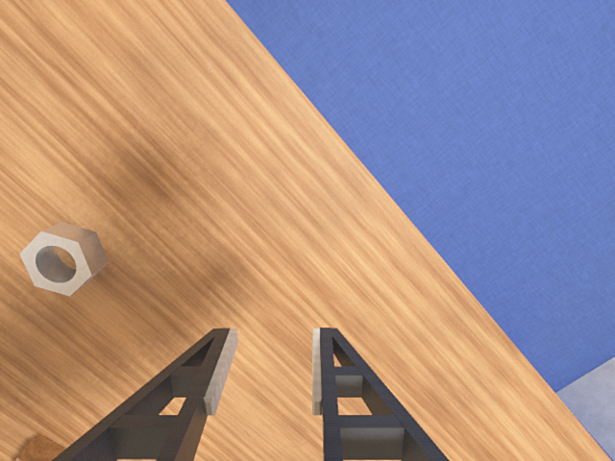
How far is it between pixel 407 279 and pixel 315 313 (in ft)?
0.19

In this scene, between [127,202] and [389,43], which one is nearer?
[127,202]

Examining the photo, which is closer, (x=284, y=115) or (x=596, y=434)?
(x=284, y=115)

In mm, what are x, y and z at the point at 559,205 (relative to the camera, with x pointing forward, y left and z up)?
(1085, -738, 75)

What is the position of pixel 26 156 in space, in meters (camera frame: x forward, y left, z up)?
(0.191, 0.145, 0.038)

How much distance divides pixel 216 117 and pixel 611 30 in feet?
3.96

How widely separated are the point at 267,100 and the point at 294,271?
92 millimetres

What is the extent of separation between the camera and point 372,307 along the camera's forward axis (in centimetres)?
21.6

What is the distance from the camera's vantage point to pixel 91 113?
0.18m

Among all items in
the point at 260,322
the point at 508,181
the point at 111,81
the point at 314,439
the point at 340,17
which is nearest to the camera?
the point at 111,81

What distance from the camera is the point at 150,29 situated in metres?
0.17

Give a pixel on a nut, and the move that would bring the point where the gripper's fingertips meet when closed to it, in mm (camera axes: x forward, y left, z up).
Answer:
(54, 268), offset (110, 130, 5)

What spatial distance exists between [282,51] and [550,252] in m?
0.98

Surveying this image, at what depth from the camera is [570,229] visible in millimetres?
1107

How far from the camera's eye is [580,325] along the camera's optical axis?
3.957ft

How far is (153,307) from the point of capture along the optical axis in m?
0.22

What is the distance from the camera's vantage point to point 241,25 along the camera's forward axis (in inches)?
6.79

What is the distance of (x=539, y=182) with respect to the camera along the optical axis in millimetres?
1066
